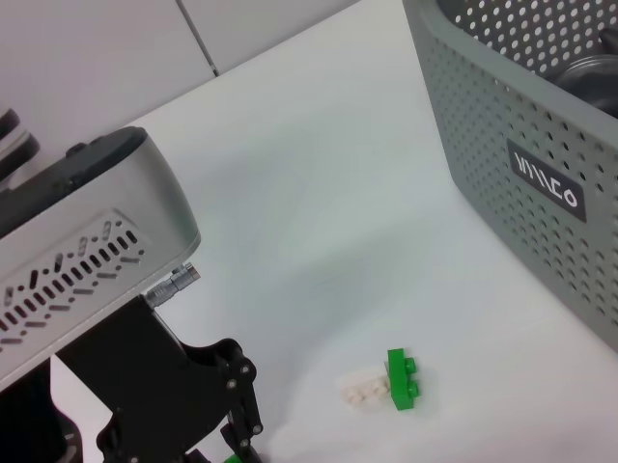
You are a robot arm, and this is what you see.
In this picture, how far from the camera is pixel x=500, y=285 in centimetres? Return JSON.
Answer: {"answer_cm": 37}
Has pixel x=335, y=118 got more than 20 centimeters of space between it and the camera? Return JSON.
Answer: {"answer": true}
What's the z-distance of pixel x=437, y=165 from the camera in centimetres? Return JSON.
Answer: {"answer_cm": 47}
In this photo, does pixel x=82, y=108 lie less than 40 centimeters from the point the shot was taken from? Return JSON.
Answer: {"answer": false}
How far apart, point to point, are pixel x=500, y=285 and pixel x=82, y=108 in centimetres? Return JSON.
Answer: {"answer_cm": 56}
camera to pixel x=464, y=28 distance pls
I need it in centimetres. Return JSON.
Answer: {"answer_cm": 41}
